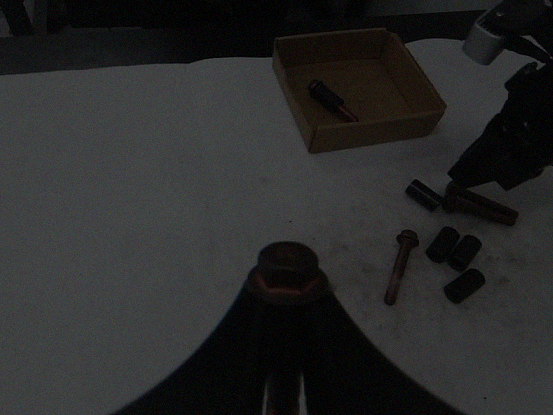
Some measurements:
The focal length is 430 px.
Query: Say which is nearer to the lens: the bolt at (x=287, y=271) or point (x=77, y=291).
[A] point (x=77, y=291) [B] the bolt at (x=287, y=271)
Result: B
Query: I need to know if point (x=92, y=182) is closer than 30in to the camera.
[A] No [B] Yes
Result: B
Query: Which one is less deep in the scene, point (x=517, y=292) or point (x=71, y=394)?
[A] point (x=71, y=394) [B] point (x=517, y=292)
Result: A
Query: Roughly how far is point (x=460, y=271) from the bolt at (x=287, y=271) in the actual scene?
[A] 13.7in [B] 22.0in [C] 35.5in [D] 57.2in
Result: A
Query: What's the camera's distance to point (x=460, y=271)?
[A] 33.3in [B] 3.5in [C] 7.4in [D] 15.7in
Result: D
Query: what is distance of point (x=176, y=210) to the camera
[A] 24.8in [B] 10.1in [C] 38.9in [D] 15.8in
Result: D
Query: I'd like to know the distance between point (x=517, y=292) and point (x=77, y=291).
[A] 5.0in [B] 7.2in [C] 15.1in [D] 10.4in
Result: C
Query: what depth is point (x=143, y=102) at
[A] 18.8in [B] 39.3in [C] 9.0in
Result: A
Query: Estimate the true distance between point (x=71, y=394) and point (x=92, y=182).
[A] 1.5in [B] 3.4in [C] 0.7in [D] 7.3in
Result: D
